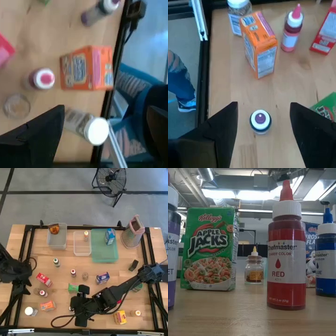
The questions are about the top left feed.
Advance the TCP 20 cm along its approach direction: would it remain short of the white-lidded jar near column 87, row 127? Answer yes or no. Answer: no
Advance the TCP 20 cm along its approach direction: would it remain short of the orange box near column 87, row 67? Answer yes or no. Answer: no
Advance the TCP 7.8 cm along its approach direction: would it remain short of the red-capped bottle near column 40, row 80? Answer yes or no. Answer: yes
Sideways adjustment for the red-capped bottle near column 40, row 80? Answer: 8.1 cm left
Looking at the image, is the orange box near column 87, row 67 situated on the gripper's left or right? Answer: left
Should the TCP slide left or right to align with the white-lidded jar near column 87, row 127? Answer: left
